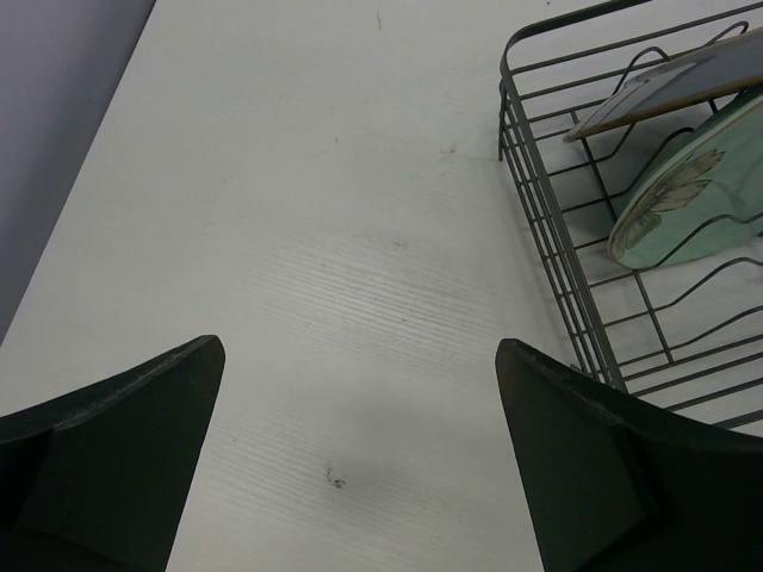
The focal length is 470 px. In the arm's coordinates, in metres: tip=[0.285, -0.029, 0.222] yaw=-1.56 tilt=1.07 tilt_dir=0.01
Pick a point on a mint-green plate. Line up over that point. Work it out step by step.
Mint-green plate: pixel (711, 179)
Spot straight below the gripper: (365, 366)
Offset right in the picture ≈ 0.206 m
Offset up in the picture ≈ 0.109 m
Picture right, in the arm's axes = (cos(yaw), sin(yaw)) = (cos(-1.56), sin(-1.56)) = (0.011, -1.000)
Picture up, in the arm's axes = (-sin(yaw), cos(yaw)) = (1.000, 0.011)
Move = offset right * picture right + offset up * picture up = 0.206 * (0.011, -1.000) + 0.109 * (1.000, 0.011) = (0.111, -0.205) m
Goal = tip + move = (0.285, -0.029) + (0.111, -0.205) = (0.396, -0.234) m
Distance to move = sqrt(0.111^2 + (-0.205)^2) = 0.233 m
Lined up before the move (within 0.02 m)? 0.233 >= 0.02, so no
